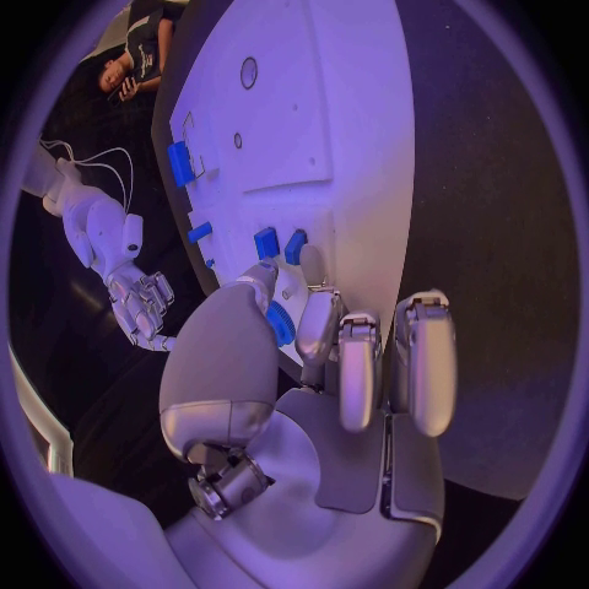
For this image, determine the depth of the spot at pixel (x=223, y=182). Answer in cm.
17.9 centimeters
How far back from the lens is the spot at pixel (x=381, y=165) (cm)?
7.8 centimeters
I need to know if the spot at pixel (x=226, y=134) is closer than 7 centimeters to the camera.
Nope
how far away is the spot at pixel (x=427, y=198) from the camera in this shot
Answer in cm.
7.2 centimeters
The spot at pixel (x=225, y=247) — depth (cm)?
24.5 centimeters
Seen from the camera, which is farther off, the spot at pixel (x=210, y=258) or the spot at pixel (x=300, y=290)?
The spot at pixel (x=210, y=258)
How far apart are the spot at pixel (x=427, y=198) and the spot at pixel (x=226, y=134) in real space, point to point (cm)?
18.1 centimeters
